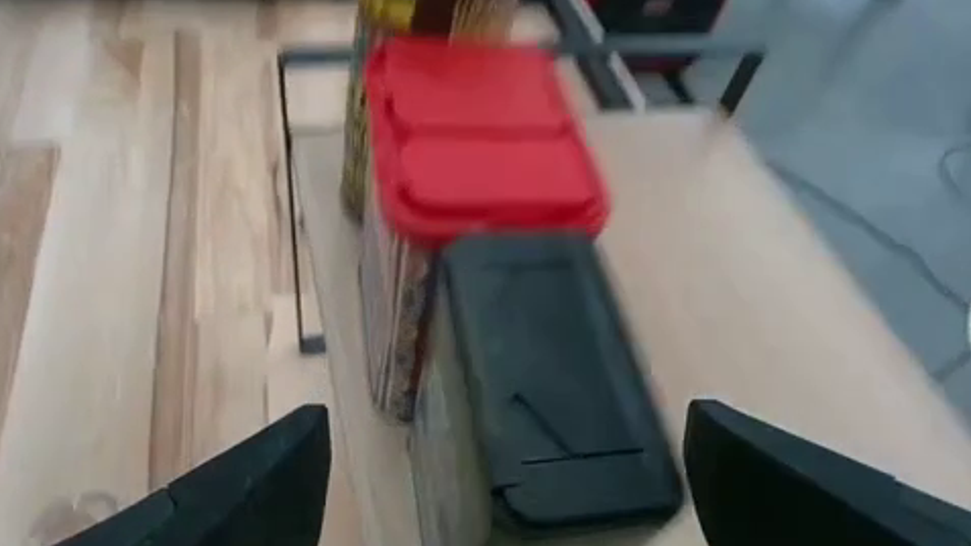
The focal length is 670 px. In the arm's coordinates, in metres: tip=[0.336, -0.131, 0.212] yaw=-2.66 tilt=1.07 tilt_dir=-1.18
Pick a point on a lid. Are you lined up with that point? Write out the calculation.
Lid: at (566, 418)
Spot straight below the gripper: (516, 434)
Gap right in the image ≈ 0.005 m
Gap up in the image ≈ -0.001 m
Image right, in the arm's axes = (cos(yaw), sin(yaw)) = (cos(-2.66), sin(-2.66)) = (-0.886, -0.463)
Image up, in the arm's axes = (-sin(yaw), cos(yaw)) = (0.463, -0.886)
Move = gap right · image right + gap up · image up = 0.005 · (-0.886, -0.463) + (-0.001) · (0.463, -0.886) = (-0.005, -0.001) m
Goal = tip + move = (0.336, -0.131) + (-0.005, -0.001) = (0.331, -0.132) m
Length of the move = √((-0.005)² + (-0.001)²) = 0.005 m
Lined up (within 0.02 m)? 0.005 < 0.02, so yes
